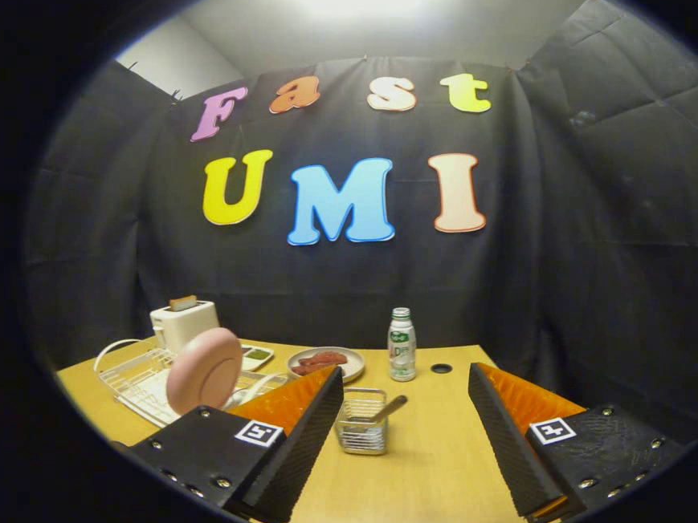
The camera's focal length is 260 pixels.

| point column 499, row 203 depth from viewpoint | 721 mm |
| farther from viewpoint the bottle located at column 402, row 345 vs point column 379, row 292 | point column 379, row 292 |
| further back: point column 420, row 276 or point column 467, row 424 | point column 420, row 276 |
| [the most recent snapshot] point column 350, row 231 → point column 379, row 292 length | 232 mm |
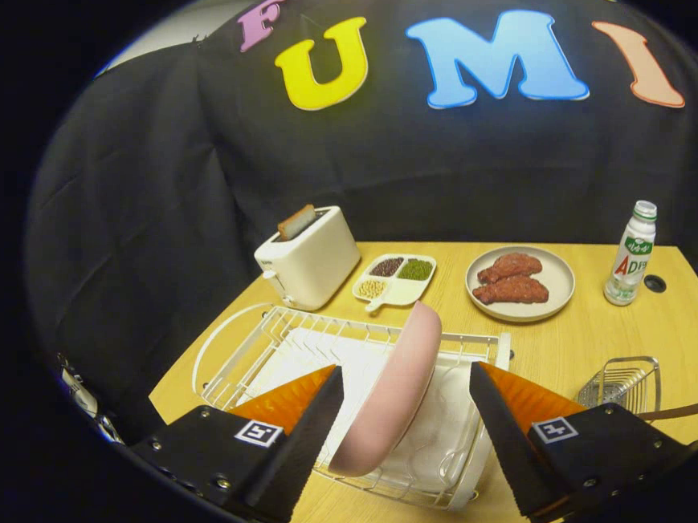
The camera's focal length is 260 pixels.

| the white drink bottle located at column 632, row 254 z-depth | 203 mm |
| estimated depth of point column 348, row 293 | 583 mm |
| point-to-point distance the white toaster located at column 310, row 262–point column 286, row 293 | 91 mm |
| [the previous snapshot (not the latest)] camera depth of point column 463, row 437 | 273 mm |
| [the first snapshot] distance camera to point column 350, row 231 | 816 mm |
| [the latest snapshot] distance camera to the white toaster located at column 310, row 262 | 531 mm |
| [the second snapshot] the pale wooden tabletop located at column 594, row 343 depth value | 228 mm |
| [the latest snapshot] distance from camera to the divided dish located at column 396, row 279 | 537 mm |
